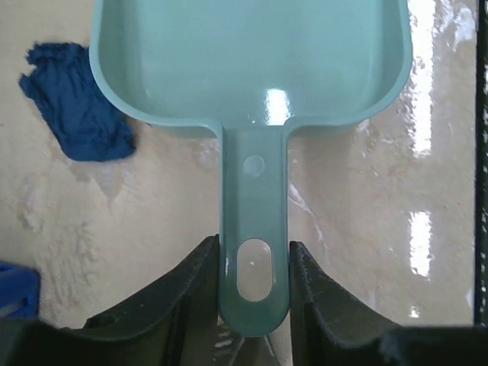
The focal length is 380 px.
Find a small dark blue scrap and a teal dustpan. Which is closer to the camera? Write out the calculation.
Small dark blue scrap: pixel (90, 128), depth: about 27.1 cm
Teal dustpan: pixel (247, 46), depth: about 18.4 cm
Compare the depths: 18.4 < 27.1
Answer: teal dustpan
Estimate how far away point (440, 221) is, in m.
0.257
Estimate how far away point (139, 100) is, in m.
0.179
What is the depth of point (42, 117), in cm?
29.8
